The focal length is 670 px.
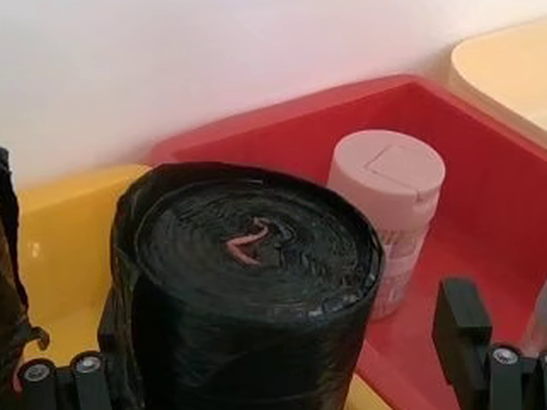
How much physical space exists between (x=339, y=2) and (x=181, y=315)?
285 millimetres

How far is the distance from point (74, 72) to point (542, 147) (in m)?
0.244

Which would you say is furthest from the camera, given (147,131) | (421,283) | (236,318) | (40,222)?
(421,283)

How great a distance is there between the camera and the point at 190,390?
12.8cm

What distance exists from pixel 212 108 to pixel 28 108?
0.097 metres

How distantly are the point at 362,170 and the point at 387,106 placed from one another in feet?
0.388

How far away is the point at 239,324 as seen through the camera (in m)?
0.114

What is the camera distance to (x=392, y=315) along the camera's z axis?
34.8 centimetres

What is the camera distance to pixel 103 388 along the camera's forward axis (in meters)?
0.141

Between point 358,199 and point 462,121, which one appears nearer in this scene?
point 358,199

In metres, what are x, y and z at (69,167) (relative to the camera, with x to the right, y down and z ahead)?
(-0.092, -0.017, 0.302)

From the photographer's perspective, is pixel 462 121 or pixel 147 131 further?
pixel 462 121

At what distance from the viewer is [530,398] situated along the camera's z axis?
144 mm

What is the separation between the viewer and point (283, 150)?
0.364 metres

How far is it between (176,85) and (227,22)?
0.039 m

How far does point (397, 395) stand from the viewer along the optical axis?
221 millimetres

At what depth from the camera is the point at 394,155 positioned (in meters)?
0.315

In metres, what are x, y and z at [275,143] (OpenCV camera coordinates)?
(0.001, -0.032, 0.359)

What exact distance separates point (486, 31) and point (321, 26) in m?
0.163

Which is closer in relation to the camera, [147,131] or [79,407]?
[79,407]

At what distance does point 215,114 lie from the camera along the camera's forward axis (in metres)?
0.347

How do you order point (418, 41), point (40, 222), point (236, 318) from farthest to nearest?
point (418, 41), point (40, 222), point (236, 318)

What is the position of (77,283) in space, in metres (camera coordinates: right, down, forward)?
(-0.089, 0.036, 0.303)
